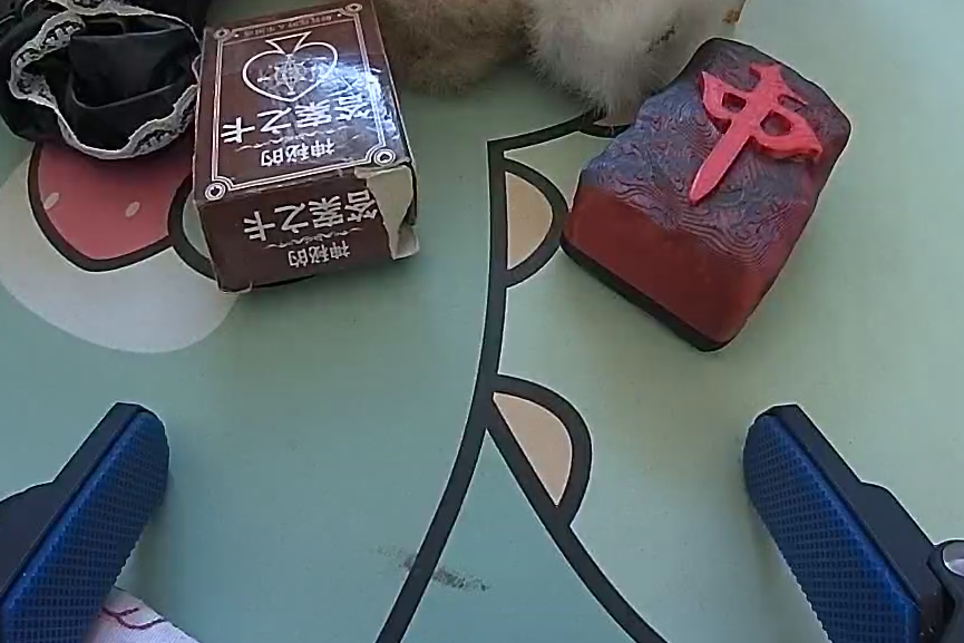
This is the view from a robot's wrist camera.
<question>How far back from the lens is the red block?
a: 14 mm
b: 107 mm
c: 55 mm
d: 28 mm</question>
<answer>b: 107 mm</answer>
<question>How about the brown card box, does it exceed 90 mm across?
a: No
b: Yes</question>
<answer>a: No</answer>
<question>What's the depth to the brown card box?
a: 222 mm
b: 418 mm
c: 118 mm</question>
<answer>c: 118 mm</answer>
